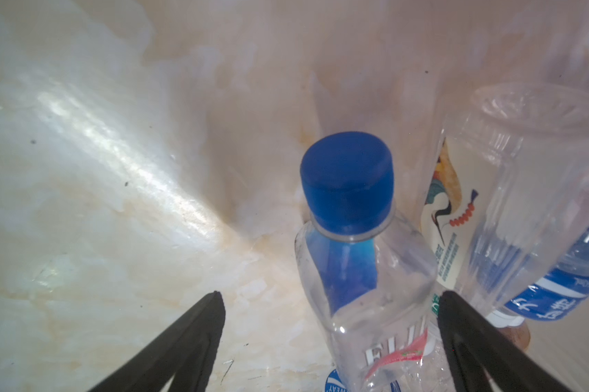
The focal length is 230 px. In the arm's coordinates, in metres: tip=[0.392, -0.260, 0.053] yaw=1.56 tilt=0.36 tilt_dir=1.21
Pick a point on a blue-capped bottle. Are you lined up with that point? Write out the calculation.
Blue-capped bottle: pixel (349, 200)
Spot straight below the gripper: (300, 232)
Gap right in the picture ~ 0.006 m
Gap up in the picture ~ 0.051 m
Picture right, in the arm's axes = (cos(yaw), sin(yaw)) = (cos(1.56), sin(1.56)) = (0.011, 1.000)
Picture up, in the arm's axes = (-sin(yaw), cos(yaw)) = (-1.000, 0.011)
Move = gap right * picture right + gap up * picture up = 0.006 * (0.011, 1.000) + 0.051 * (-1.000, 0.011) = (-0.051, 0.007) m
Goal = tip + move = (0.392, -0.260) + (-0.051, 0.007) = (0.341, -0.253) m
Distance to move = sqrt((-0.051)**2 + 0.007**2) = 0.051 m
Lined up (within 0.02 m)? 0.051 >= 0.02, so no
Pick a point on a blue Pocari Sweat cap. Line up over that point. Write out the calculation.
Blue Pocari Sweat cap: pixel (346, 170)
Spot straight below the gripper: (300, 232)
Gap right in the picture ~ 0.008 m
Gap up in the picture ~ 0.057 m
Picture right, in the arm's axes = (cos(yaw), sin(yaw)) = (cos(1.56), sin(1.56)) = (0.011, 1.000)
Picture up, in the arm's axes = (-sin(yaw), cos(yaw)) = (-1.000, 0.011)
Move = gap right * picture right + gap up * picture up = 0.008 * (0.011, 1.000) + 0.057 * (-1.000, 0.011) = (-0.057, 0.009) m
Goal = tip + move = (0.392, -0.260) + (-0.057, 0.009) = (0.335, -0.251) m
Distance to move = sqrt((-0.057)**2 + 0.009**2) = 0.058 m
Lined up before the move (within 0.02 m)? 0.058 >= 0.02, so no
